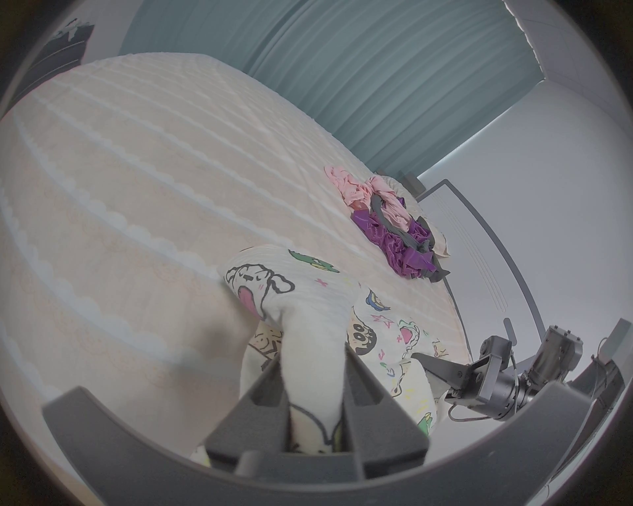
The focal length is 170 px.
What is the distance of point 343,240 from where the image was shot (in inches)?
12.86

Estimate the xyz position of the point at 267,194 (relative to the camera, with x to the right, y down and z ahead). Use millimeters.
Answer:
(-73, -90, 249)

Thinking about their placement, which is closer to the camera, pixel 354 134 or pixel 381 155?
pixel 354 134

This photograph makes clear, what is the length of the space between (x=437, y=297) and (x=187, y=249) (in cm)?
85.1

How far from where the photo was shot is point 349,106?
3.536 feet

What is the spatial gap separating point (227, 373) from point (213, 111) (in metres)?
0.461

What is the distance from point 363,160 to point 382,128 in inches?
13.42

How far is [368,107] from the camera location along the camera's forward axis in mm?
1075

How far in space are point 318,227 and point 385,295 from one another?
19.5 centimetres

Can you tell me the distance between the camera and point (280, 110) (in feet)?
1.910

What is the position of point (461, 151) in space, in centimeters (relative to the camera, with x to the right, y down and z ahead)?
(137.1, -96.4, 115.3)

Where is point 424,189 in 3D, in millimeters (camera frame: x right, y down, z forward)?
(1019, -602, 1382)

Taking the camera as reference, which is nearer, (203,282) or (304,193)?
(203,282)

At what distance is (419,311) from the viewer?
42.3 centimetres

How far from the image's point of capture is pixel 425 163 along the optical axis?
1429 mm

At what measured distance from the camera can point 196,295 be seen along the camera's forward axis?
0.123m

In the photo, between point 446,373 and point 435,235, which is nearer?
point 446,373

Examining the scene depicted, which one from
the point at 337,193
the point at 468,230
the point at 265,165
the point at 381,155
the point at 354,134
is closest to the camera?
the point at 265,165

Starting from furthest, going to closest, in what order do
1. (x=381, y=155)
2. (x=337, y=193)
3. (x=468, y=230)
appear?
(x=381, y=155)
(x=468, y=230)
(x=337, y=193)

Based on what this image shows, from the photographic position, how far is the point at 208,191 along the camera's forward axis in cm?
18.0

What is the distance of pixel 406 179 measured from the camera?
4.947 feet

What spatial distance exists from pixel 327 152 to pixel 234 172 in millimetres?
511

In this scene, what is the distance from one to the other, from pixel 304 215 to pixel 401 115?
1.539m
